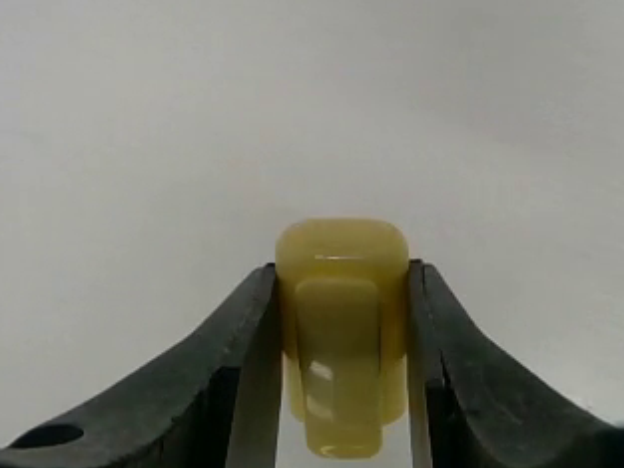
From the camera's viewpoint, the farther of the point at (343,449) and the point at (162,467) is the point at (343,449).
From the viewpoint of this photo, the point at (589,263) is 9 inches away.
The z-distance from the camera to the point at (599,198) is 9 inches.
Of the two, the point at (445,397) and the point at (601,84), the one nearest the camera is the point at (445,397).
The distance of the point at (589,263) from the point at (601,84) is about 2 inches.
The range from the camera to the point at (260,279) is 5 inches.
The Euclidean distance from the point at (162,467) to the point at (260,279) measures 3 inches.
